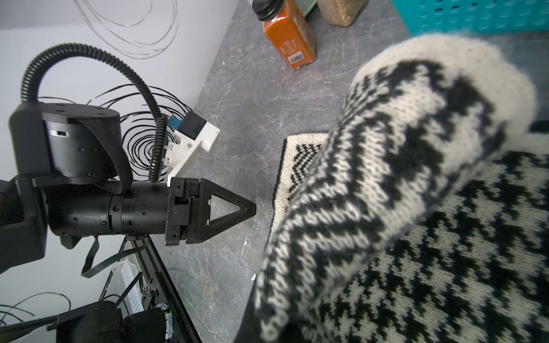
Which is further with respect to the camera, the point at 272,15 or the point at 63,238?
the point at 272,15

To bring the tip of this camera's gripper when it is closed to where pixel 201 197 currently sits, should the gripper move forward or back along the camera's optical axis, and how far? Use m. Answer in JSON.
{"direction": "forward", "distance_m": 0.113}

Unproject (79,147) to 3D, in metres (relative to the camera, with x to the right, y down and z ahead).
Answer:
(-0.164, -0.019, 0.166)

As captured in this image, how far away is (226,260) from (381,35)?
371mm

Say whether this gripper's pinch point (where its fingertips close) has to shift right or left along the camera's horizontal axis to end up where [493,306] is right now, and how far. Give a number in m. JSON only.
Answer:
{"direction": "right", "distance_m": 0.165}

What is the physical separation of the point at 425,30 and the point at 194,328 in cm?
48.8

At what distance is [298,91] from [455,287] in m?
0.275

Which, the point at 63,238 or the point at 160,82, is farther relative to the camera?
the point at 160,82

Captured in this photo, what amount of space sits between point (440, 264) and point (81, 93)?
0.646 m

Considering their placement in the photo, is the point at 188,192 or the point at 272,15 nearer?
the point at 188,192

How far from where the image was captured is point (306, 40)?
0.271 m

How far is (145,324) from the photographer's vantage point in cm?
30.8

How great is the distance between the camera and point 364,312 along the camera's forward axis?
0.183 meters

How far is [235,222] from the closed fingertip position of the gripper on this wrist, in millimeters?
139

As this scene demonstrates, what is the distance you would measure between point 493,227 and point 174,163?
0.964 ft

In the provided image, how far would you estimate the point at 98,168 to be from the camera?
179 millimetres

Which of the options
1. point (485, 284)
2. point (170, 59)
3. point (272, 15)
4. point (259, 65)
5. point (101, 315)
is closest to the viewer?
point (485, 284)

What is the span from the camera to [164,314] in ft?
1.118

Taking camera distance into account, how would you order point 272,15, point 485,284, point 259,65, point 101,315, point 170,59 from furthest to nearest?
1. point 170,59
2. point 259,65
3. point 101,315
4. point 272,15
5. point 485,284

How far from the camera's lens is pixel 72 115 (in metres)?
0.158

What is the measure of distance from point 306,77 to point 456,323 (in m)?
0.302

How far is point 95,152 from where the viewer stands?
17.4cm

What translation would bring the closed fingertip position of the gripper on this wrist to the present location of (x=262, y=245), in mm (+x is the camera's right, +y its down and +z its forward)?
(-11, 49, 182)

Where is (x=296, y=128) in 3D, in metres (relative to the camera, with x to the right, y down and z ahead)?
(0.041, -0.060, 0.289)

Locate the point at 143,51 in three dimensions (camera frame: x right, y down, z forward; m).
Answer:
(-0.298, -0.265, 0.456)

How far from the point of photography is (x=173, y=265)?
0.396 meters

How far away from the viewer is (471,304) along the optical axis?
0.147 meters
